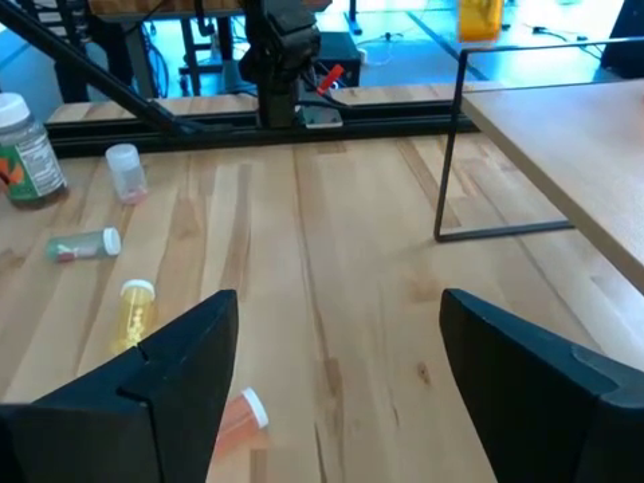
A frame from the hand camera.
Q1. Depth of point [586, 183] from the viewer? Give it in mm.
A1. It's roughly 253 mm from the lens.

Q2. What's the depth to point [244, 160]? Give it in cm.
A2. Point [244, 160] sits about 55.5 cm away.

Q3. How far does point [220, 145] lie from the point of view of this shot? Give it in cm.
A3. Approximately 57.5 cm.

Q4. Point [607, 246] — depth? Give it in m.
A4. Around 0.219 m.

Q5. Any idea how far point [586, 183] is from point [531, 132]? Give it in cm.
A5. Roughly 6.5 cm.

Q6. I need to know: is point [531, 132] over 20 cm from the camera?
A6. Yes

